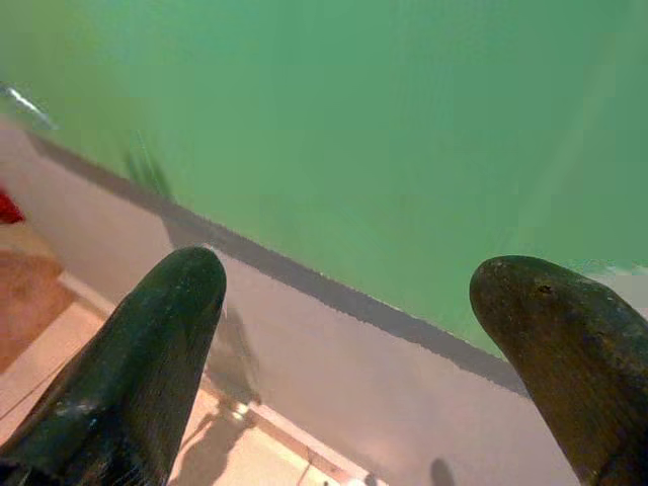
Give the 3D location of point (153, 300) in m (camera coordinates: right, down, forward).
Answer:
(-0.029, 0.010, 0.071)

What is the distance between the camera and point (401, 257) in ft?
0.78

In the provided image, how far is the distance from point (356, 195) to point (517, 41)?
0.11 metres

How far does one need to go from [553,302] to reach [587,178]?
11.0 cm

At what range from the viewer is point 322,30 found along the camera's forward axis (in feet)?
0.59

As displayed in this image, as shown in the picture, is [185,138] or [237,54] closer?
[237,54]

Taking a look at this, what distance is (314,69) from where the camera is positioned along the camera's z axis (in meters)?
0.19

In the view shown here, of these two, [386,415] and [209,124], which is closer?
[209,124]

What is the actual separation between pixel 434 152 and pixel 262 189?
0.415ft

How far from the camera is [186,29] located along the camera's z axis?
222 mm

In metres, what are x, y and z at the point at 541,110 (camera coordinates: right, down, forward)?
(0.082, -0.049, 0.151)

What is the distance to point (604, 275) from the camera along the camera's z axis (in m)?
0.17

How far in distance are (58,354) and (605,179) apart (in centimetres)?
96.2

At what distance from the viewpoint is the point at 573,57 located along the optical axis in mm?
136

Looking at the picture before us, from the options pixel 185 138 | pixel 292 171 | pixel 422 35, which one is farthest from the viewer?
pixel 185 138

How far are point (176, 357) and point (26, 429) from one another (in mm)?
22

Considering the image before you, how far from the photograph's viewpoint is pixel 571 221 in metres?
0.17

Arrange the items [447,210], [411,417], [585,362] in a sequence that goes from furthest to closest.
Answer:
[411,417], [447,210], [585,362]

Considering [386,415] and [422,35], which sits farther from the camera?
[386,415]

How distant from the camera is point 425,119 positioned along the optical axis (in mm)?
177

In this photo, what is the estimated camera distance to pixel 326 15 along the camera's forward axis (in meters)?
0.17

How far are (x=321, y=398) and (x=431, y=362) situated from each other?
0.24 m

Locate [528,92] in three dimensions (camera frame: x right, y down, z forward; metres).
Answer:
(0.077, -0.055, 0.150)
